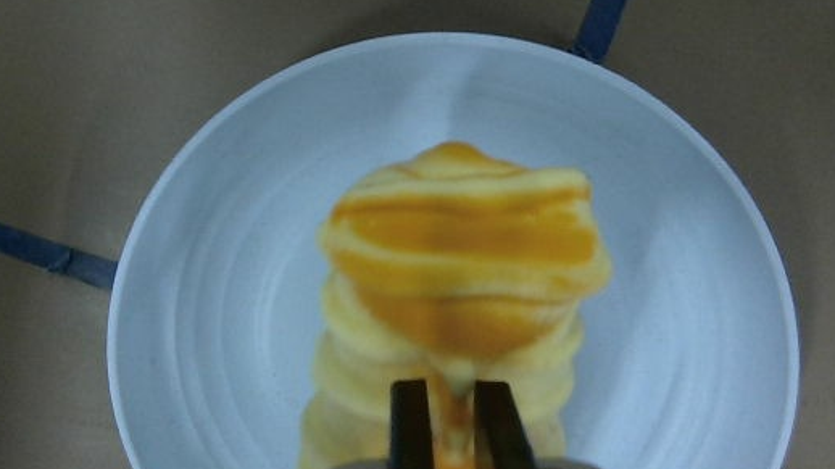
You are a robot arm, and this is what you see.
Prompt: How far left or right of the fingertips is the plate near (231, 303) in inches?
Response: left by 2.5

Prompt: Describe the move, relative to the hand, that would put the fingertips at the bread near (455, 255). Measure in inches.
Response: right by 0.0, up by 1.5, back by 0.2

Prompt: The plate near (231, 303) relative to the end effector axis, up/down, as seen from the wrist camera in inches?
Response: up by 0.1

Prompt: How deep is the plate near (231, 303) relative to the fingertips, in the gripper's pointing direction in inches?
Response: 3.1

